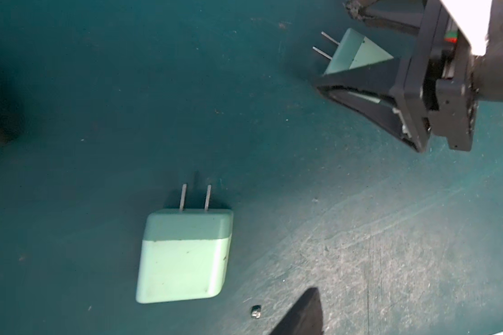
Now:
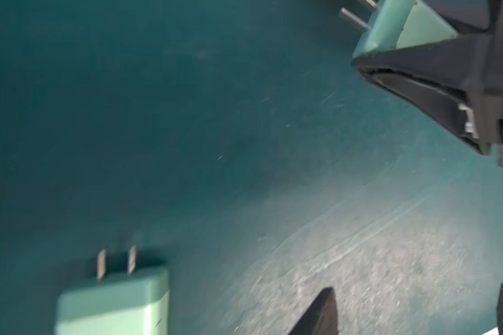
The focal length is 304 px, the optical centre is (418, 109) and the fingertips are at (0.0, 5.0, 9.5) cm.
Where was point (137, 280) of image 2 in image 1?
[212, 215]
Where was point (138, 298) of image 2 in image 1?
[212, 231]
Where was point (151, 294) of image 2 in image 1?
[223, 230]
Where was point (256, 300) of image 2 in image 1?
[304, 257]
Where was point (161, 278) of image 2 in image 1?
[229, 218]
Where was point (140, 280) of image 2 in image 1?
[215, 215]
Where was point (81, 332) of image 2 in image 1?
[163, 250]
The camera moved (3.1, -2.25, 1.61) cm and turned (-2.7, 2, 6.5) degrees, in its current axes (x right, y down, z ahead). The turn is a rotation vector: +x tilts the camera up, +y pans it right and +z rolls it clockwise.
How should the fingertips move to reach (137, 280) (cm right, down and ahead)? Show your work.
Match in image 1: (212, 215)
Lens distortion: small
With the camera's turn undone = (212, 215) rotated by (2.7, -2, -6.5) degrees = (213, 225)
Shift in x = 213 − 137 = 76 px
Pixels from centre = 213 − 418 = -205 px
Depth = (focal length × move right − pixels from centre × move ahead) ÷ shift = (304 × 3.1 − (-205) × 1.61) ÷ 76 = (942.4 − (-330.05)) ÷ 76 = 1272.45 ÷ 76 = 16.7 cm
Right of the camera ≈ -15.5 cm
Down from the camera ≈ 8.8 cm
Offset = (right, down, depth) − fingertips = (-15.5, 8.8, 16.7) − (0.0, 5.0, 9.5) = (-15.5, 3.8, 7.2) cm
Between the fingers? no
